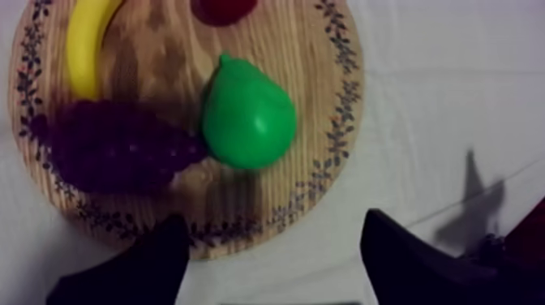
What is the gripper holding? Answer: Nothing
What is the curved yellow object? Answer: It is a banana, probably a toy one.
Which is closer to the camera if you compare the board at x=316, y=98 and the pear at x=246, y=114? Answer in a sentence. Answer: In the depth comparison of the board at x=316, y=98 and the pear at x=246, y=114, the closer one is the pear.
How far does the camera sit from the point at x=499, y=115 in centimetres? Roughly is fine. Tell me briefly. Answer: The camera depth at the point at x=499, y=115 is 39 cm.
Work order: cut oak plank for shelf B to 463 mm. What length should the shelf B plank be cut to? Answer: The plank should be cut to 463 mm.
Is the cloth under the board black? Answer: No, it's white
